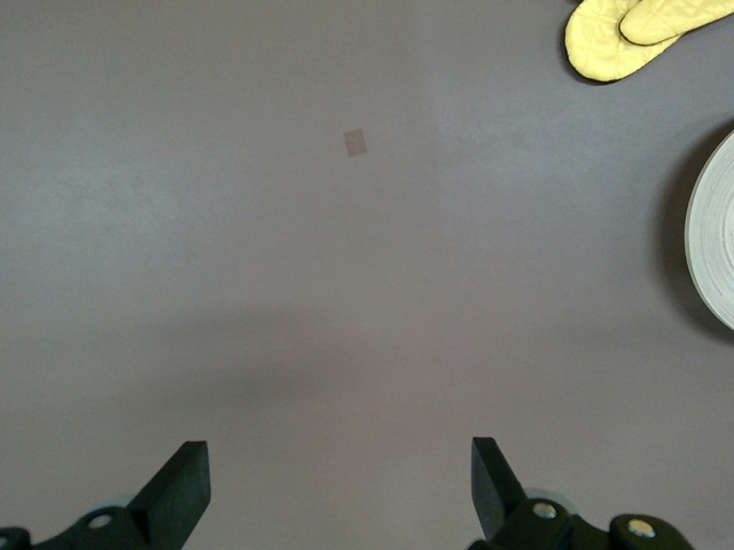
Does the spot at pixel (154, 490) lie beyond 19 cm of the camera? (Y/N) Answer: N.
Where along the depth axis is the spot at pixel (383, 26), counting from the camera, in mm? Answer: 527 mm.
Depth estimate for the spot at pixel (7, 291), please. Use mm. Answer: 586 mm.
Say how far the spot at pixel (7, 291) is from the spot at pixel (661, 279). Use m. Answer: 0.848 m.
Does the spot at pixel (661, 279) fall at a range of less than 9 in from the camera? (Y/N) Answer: N.
